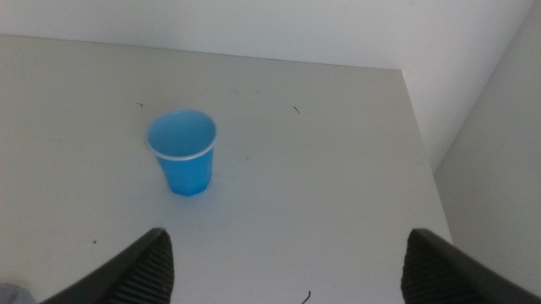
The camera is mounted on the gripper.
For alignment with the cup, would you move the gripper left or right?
left

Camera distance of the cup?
40.9 centimeters

